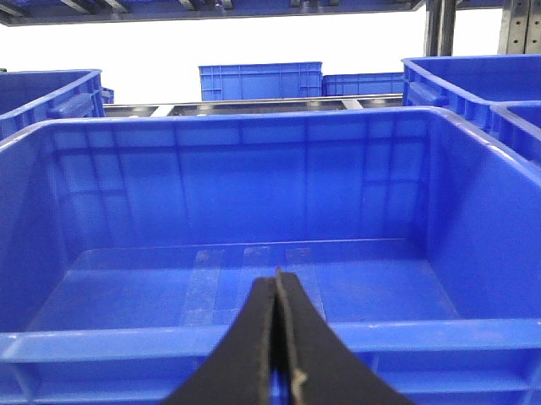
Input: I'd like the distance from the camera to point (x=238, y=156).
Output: 17.1 inches.
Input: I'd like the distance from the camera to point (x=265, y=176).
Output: 17.5 inches.
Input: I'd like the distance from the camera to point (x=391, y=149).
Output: 17.0 inches.
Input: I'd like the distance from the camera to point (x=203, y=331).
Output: 7.0 inches.
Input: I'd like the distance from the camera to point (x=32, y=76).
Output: 27.1 inches.
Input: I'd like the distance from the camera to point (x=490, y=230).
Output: 12.7 inches.
